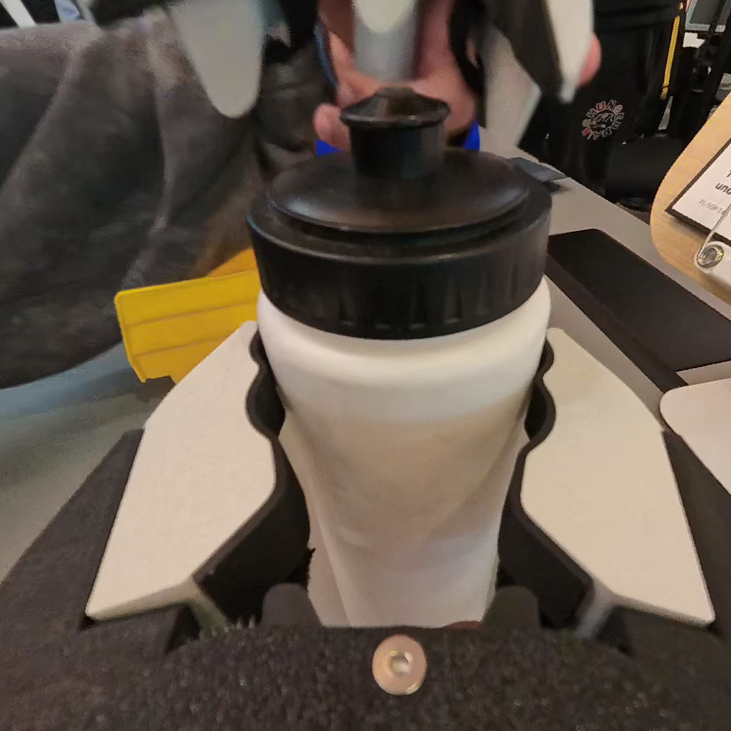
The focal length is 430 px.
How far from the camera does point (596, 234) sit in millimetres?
508

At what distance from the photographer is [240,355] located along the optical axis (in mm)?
111

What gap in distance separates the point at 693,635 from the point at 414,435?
0.056 m

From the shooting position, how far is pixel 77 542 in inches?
2.76

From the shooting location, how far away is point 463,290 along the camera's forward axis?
0.245 feet

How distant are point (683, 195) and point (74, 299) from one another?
1.241 ft

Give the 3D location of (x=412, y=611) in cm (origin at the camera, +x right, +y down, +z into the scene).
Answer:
(1.8, 8.4, 14.9)

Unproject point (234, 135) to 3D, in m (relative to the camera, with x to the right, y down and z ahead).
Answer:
(-0.071, -0.132, 0.255)

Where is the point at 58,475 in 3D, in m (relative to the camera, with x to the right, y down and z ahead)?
(-0.201, 0.073, 0.312)

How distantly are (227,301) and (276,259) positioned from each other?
0.794 ft

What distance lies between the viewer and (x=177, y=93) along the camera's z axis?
0.788ft

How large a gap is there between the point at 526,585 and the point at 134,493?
0.221 ft

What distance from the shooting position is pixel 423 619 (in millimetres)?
153

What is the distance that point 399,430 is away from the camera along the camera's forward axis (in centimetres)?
9.3

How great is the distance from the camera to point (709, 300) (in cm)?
38.7

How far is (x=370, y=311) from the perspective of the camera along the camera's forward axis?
0.254 ft
